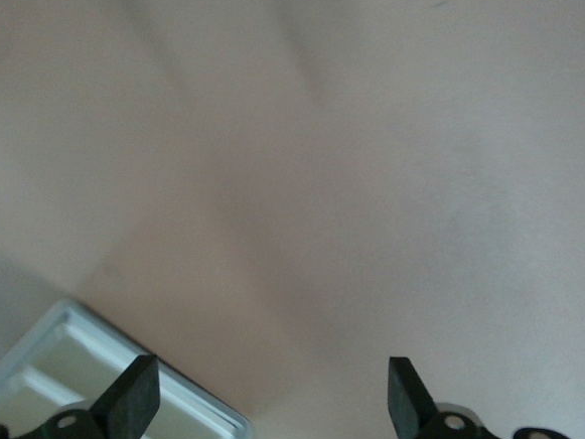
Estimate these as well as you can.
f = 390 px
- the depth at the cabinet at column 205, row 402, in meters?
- 0.495 meters.
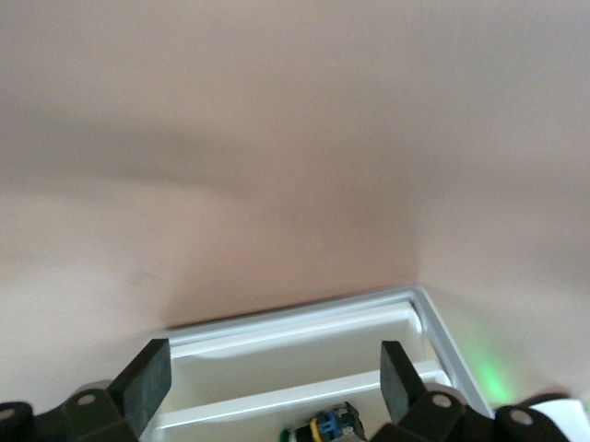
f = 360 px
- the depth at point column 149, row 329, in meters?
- 0.368 meters.
